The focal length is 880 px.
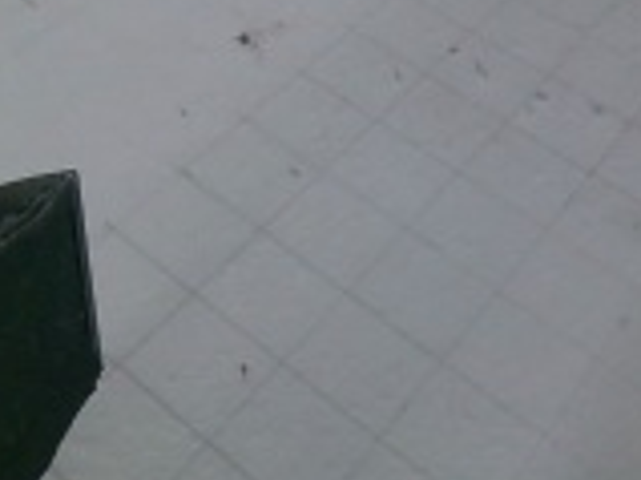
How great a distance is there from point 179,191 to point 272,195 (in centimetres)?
2.0

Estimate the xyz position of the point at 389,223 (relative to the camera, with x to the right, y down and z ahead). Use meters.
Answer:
(0.015, -0.004, 0.188)

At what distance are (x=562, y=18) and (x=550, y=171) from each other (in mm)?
53

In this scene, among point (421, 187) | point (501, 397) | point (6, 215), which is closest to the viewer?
point (6, 215)

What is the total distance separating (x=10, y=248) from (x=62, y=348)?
0.045ft

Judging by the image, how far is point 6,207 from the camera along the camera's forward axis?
87 millimetres

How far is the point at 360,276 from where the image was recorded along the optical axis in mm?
182

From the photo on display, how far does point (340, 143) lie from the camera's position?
201 millimetres

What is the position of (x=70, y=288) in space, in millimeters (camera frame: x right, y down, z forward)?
(-24, 5, 91)

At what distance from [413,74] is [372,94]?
0.01 m

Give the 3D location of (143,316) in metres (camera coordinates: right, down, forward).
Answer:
(-0.034, 0.014, 0.178)

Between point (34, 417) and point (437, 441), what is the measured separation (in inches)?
3.69

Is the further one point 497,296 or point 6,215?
point 497,296

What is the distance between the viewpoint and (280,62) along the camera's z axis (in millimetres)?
215

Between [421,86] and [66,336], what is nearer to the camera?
[66,336]

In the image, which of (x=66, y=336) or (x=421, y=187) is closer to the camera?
(x=66, y=336)

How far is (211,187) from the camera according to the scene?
195 mm

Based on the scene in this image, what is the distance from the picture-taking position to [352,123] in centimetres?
20.4

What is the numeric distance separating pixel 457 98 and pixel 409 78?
0.01 metres

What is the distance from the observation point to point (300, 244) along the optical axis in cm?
18.6

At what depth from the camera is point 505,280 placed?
18.0 cm

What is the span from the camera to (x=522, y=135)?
0.20 m

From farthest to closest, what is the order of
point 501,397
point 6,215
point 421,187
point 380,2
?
1. point 380,2
2. point 421,187
3. point 501,397
4. point 6,215
